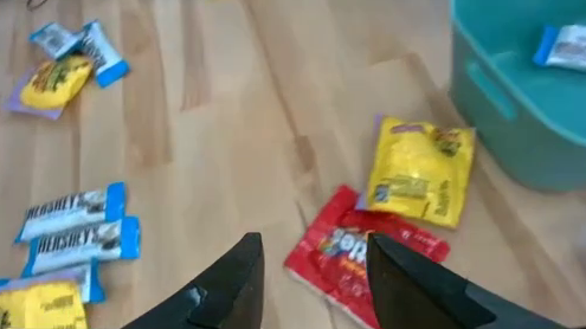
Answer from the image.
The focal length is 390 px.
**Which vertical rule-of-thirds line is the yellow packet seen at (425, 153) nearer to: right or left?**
right

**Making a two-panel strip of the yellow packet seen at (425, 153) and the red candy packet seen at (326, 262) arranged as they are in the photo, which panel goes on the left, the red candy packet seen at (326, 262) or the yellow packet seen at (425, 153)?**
the red candy packet

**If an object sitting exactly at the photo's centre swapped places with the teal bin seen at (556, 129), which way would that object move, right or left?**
right

